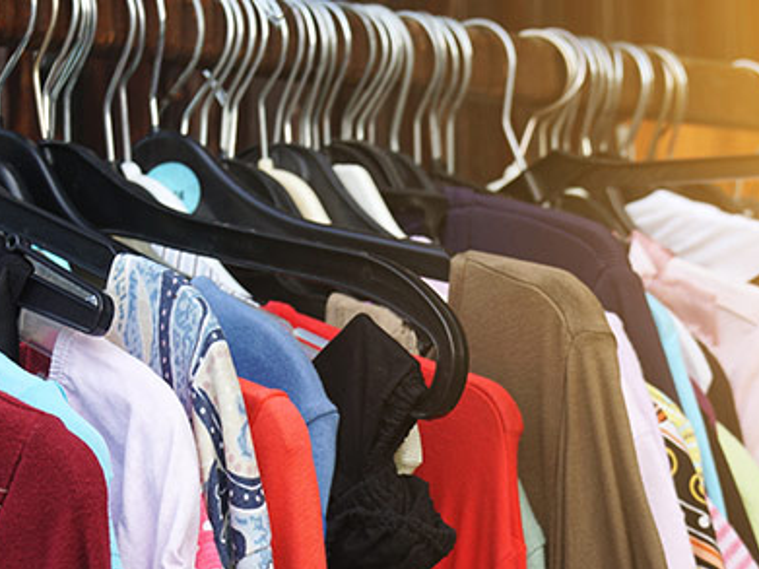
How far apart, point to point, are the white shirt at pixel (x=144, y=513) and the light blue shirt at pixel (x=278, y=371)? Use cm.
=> Best guess: 14.3cm.
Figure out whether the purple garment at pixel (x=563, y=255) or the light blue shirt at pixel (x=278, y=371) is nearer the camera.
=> The light blue shirt, it seems.
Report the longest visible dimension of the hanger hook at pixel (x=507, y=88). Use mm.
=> 120mm.
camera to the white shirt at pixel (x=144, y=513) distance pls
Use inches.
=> Depth: 45.7in.
